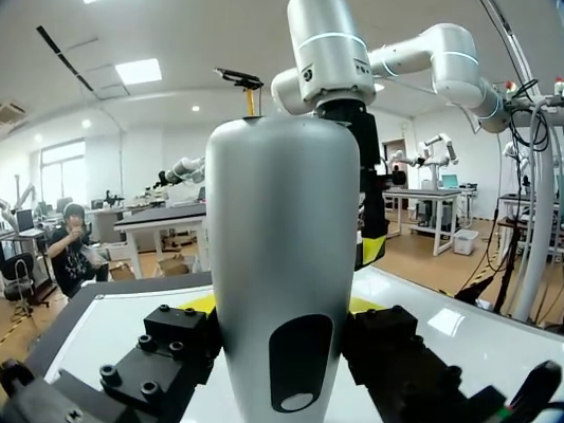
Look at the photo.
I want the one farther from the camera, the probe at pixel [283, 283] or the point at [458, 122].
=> The point at [458, 122].
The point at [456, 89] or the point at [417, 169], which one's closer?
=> The point at [456, 89].
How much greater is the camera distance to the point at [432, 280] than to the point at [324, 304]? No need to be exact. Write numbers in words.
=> One hundred sixty-two centimetres.
